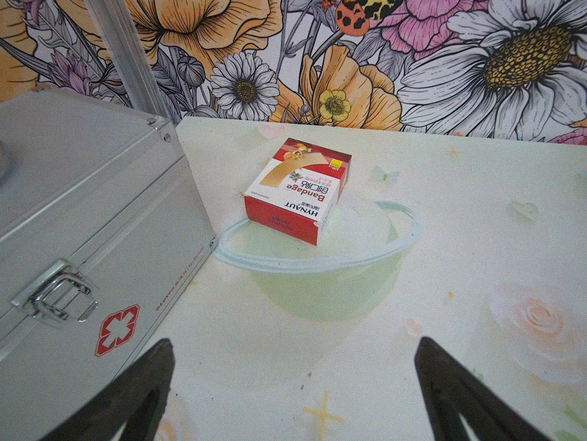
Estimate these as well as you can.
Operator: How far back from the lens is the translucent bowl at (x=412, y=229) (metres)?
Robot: 0.329
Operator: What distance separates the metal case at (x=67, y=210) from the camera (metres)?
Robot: 0.150
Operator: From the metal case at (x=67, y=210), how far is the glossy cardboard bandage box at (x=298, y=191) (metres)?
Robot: 0.216
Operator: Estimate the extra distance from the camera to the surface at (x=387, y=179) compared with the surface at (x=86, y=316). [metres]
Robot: 0.214
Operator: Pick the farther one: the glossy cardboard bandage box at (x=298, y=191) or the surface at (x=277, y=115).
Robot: surface at (x=277, y=115)
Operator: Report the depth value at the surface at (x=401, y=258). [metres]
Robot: 0.302
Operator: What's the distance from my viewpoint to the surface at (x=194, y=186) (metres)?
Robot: 0.242
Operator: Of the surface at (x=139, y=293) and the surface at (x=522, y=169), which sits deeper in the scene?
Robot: surface at (x=522, y=169)
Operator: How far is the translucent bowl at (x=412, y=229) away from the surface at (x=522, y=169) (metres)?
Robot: 0.249
